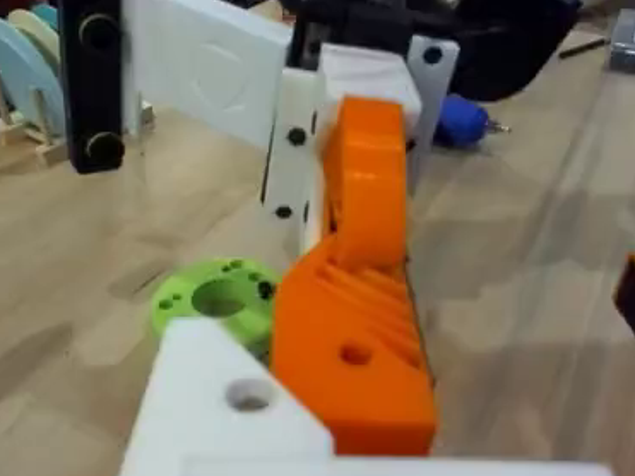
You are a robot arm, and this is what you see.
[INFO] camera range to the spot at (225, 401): 6 inches
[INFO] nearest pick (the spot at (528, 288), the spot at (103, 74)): The spot at (103, 74)
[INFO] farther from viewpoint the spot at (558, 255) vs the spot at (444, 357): The spot at (558, 255)
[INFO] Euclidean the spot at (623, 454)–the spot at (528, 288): 5 inches
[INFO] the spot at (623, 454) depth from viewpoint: 13 inches
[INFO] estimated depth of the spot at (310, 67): 10 inches
